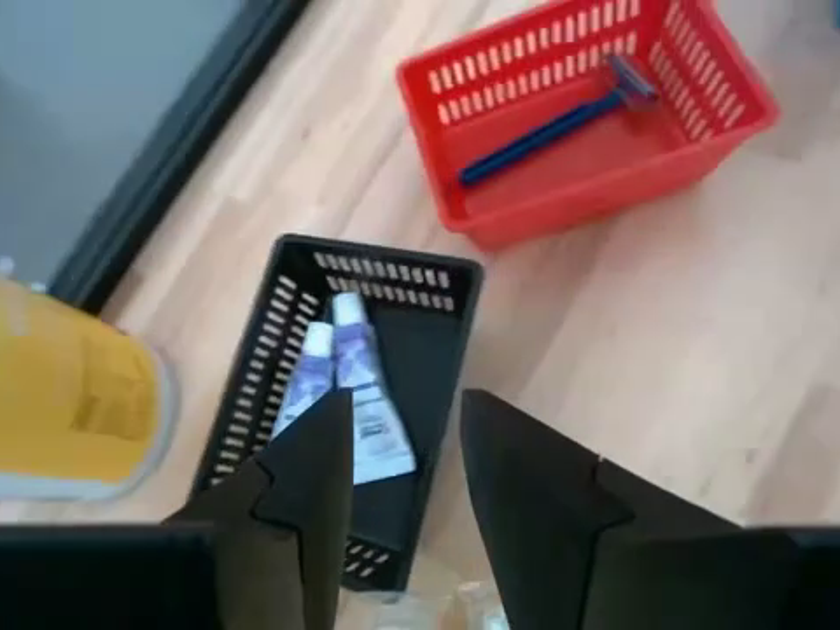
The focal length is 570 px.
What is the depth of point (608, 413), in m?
0.278
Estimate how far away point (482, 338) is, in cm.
30.9
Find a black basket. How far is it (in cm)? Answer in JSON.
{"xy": [417, 287], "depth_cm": 30.0}
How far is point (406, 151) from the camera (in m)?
0.363
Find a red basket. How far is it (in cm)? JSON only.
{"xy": [487, 86], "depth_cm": 33.2}
